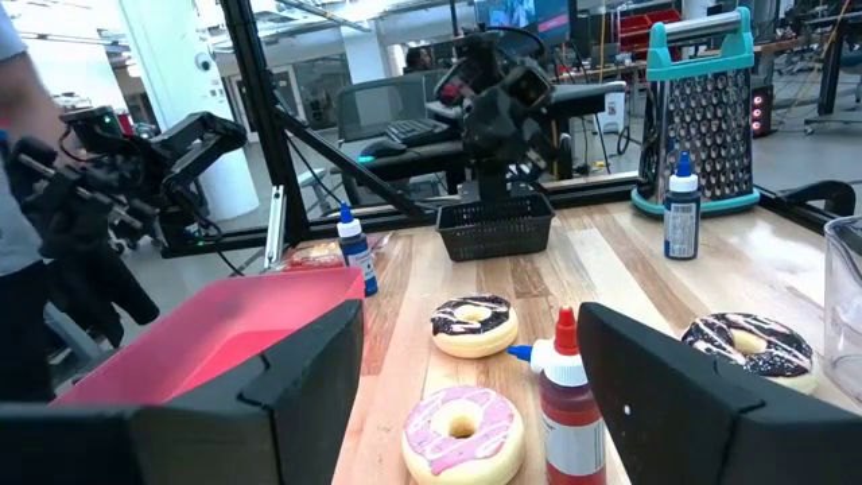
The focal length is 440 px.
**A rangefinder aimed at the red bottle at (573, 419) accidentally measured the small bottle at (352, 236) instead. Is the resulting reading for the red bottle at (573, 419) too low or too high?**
too high

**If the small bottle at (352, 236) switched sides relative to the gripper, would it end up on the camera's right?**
yes

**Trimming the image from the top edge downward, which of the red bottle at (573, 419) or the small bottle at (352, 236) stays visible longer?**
the red bottle

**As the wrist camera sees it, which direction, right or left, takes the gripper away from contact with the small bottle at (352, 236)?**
right

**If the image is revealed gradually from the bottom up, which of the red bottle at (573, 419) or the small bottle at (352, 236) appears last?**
the small bottle

